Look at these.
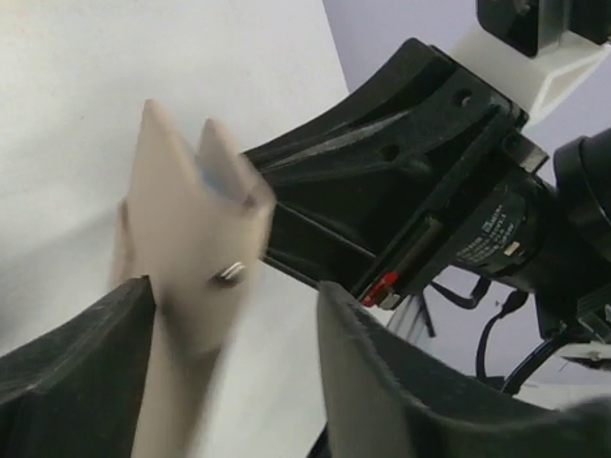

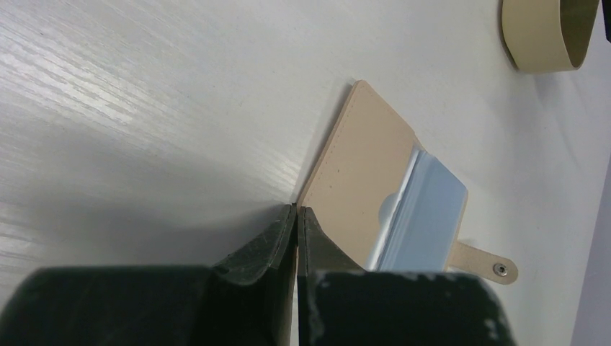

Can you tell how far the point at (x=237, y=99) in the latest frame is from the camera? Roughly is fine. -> 13cm
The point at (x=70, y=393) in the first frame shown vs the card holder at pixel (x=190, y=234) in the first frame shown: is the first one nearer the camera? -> yes
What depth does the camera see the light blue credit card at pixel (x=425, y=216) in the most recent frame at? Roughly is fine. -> 22cm
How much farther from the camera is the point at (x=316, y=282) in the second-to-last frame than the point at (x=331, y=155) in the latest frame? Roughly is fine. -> 7cm
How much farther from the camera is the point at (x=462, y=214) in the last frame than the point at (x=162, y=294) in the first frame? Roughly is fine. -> 10cm
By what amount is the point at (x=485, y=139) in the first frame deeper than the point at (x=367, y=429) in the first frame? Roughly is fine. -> 14cm
